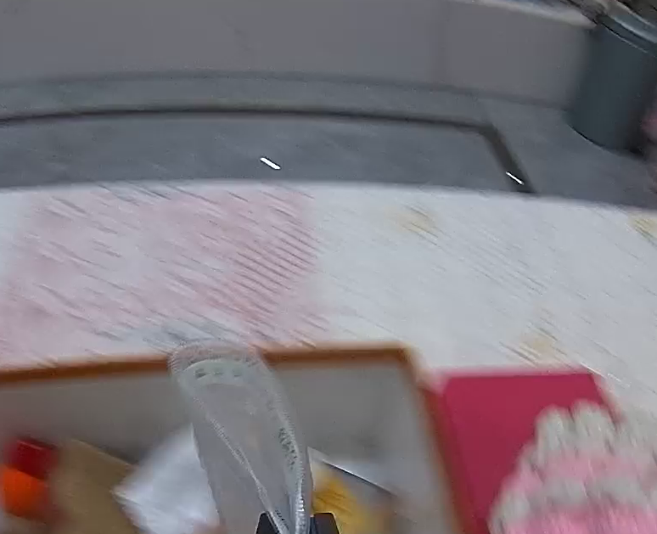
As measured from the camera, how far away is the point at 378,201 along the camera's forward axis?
666 millimetres

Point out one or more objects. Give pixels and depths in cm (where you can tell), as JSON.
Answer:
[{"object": "clear plastic bag", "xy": [246, 441]}, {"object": "open box", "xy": [413, 407], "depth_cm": 35.6}]

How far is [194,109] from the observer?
1.56m

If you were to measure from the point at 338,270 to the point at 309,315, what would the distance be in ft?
0.21

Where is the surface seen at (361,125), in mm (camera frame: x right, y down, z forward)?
(83, -362, 1585)

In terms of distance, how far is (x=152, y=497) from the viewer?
32.9 centimetres

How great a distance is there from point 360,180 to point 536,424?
110.4 cm

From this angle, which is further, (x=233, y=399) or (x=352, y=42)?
(x=352, y=42)

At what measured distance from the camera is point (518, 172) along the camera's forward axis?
152.4cm

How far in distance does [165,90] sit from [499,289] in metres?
1.30

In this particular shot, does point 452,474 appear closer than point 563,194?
Yes

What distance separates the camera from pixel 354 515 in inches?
13.46

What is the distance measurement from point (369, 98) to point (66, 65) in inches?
33.23

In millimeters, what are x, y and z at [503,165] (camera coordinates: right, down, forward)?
(436, -265, 1541)

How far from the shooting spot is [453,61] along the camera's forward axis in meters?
1.75

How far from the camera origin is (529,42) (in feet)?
5.63

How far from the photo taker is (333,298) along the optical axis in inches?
21.72

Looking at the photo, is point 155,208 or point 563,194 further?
point 563,194
